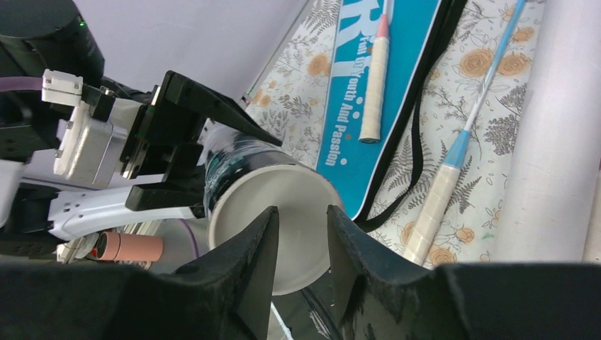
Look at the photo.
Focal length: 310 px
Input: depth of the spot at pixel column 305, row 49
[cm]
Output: about 61.6 centimetres
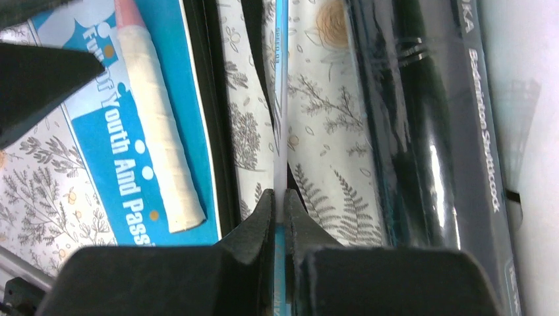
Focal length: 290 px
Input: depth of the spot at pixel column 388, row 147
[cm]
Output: about 15.2 centimetres
